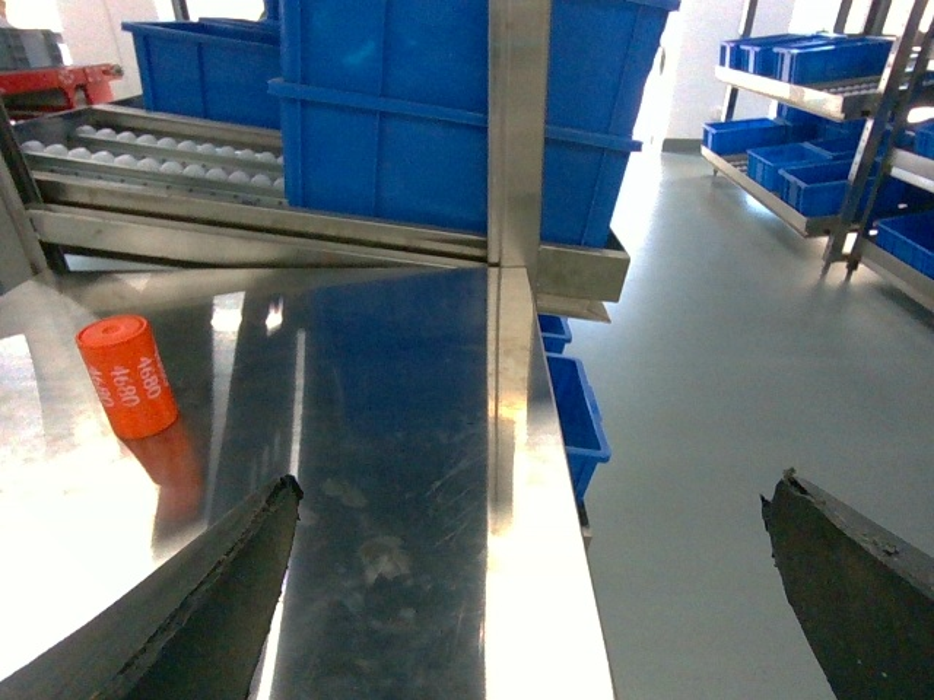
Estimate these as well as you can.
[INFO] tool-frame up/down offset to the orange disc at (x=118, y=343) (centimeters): down by 12.1
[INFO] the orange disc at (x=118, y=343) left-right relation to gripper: left
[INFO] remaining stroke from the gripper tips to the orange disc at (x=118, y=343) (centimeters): 27.9
